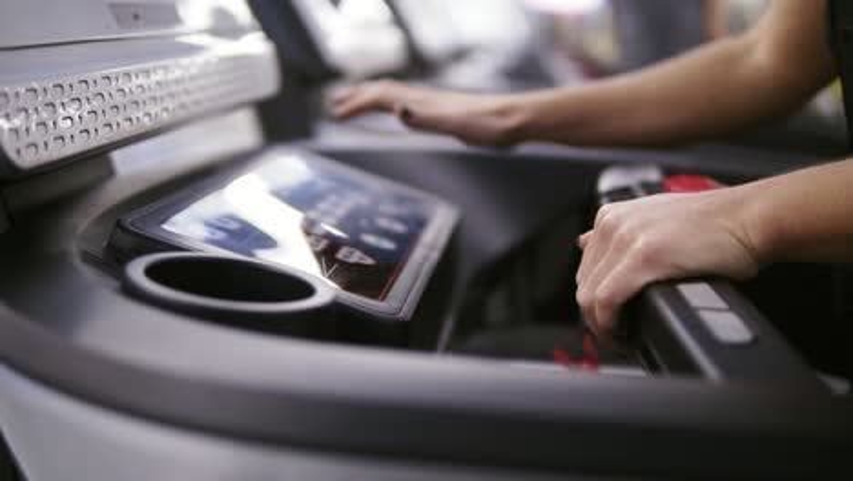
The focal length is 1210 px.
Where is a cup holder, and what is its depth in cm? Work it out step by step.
Pixel: (234, 292)
Edges: (124, 272), (332, 312)
Span in the image = √((332 - 124)² + (312 - 272)²) = 212 px
Actual span ≈ 10.0 cm
Distance from the camera = focal length × actual span / span in the image = 1210 × 10.0 / 212 = 57.1 cm
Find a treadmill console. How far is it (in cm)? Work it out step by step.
Pixel: (307, 228)
Edges: (132, 214), (445, 243)
Span in the image = √((445 - 132)² + (243 - 214)²) = 314 px
Actual span ≈ 18.7 cm
Distance from the camera = focal length × actual span / span in the image = 1210 × 18.7 / 314 = 72.1 cm
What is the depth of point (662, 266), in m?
0.57
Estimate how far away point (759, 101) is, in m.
0.89
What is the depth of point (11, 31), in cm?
63.6
